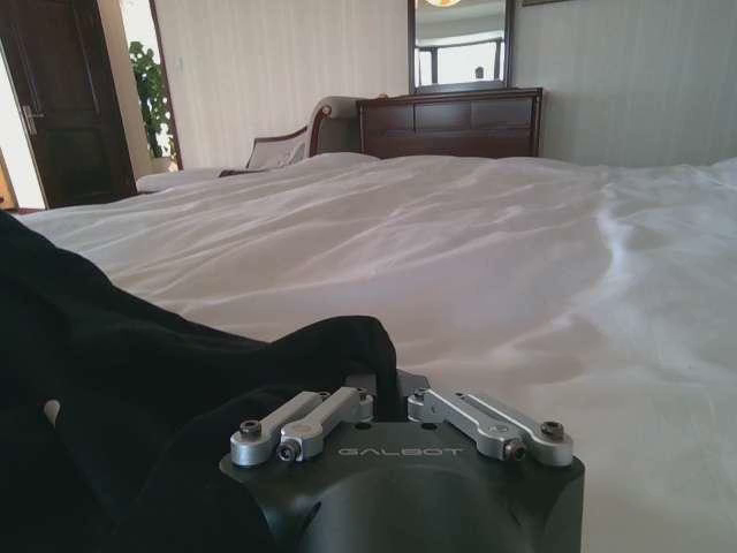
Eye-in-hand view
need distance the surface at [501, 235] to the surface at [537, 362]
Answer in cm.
My estimate is 24.9 cm.
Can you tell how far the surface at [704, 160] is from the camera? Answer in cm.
I'd say 264.5 cm.
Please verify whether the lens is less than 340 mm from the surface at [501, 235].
no
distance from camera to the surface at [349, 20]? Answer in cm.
Around 322.6 cm.
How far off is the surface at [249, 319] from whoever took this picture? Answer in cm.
It's 33.2 cm away.
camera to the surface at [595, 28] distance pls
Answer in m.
That's 2.670 m.
